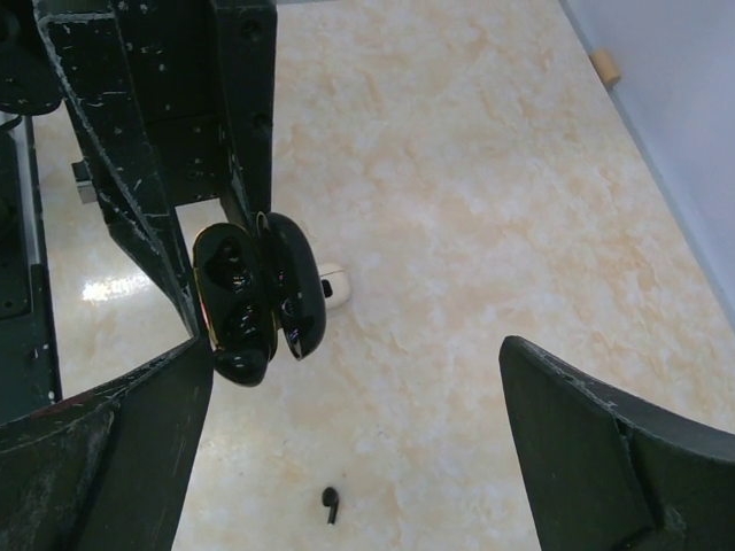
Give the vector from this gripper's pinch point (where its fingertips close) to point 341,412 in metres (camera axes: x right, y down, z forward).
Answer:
(-0.021, 0.108, 0.320)

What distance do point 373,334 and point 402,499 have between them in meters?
0.16

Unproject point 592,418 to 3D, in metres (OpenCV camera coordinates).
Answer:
(0.041, 0.026, 0.090)

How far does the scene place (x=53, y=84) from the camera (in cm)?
25.6

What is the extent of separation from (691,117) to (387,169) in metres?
0.38

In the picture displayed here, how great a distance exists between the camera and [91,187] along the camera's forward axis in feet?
0.69

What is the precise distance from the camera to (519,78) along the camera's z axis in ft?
2.16

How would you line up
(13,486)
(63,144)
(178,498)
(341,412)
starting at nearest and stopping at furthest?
(13,486)
(178,498)
(341,412)
(63,144)

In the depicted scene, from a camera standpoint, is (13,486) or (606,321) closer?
(13,486)

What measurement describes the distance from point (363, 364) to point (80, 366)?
25.8cm

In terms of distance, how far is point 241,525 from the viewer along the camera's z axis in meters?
0.42

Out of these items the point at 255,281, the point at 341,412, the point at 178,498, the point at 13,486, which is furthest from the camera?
the point at 341,412

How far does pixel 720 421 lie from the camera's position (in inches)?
20.83

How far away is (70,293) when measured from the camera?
467mm

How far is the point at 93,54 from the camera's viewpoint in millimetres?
154

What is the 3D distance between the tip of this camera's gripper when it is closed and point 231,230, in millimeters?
65

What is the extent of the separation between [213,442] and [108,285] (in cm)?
18.2

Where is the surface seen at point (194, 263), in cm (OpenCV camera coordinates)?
(-6.0, -0.4, 17.2)

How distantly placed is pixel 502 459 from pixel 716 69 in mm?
503

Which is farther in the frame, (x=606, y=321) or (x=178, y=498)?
(x=606, y=321)

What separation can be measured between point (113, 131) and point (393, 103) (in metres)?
0.48

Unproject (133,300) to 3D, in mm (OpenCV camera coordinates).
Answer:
(-224, 24, 474)

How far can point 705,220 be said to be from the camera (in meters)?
0.61

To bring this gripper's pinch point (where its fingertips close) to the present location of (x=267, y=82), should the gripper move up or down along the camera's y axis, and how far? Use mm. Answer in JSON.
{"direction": "up", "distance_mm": 93}

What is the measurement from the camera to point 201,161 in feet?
0.73

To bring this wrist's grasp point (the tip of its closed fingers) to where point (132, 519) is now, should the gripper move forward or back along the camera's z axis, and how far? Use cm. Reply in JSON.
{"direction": "back", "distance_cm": 5.3}

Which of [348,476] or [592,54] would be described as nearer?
[348,476]
